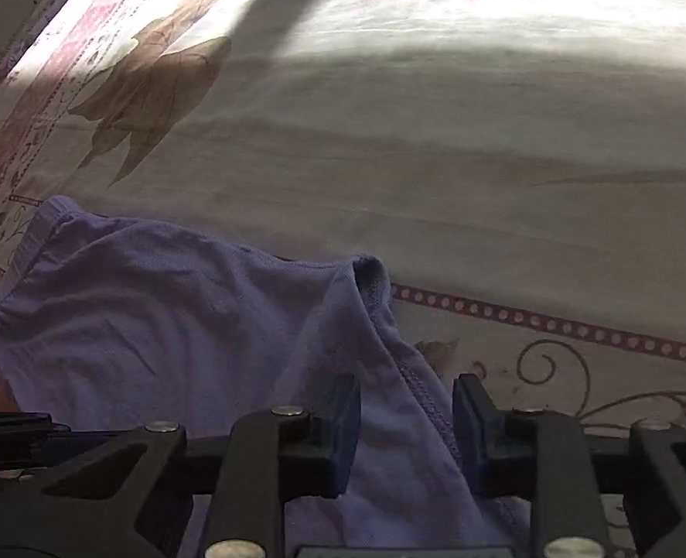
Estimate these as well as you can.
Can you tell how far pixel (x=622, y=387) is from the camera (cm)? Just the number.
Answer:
16.6
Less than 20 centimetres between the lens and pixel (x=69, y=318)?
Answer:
no
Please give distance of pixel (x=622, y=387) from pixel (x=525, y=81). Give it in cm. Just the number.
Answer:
14.3
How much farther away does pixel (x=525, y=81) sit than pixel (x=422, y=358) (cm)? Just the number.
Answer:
3.6
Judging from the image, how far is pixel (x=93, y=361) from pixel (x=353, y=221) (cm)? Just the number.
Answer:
16.8
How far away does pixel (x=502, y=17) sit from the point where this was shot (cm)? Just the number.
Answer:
26.1
